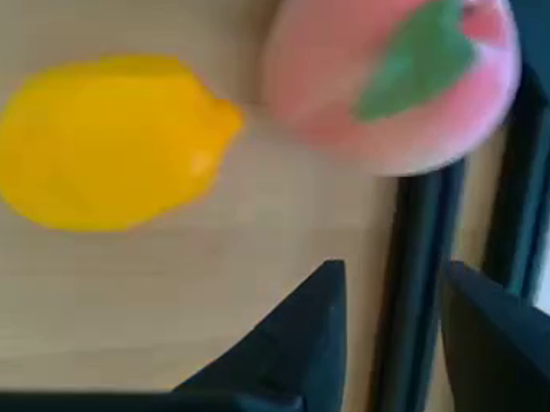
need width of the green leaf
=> 0.7 inches
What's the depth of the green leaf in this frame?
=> 5.0 inches
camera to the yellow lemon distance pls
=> 5.3 inches
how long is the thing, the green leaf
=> 1.3 inches
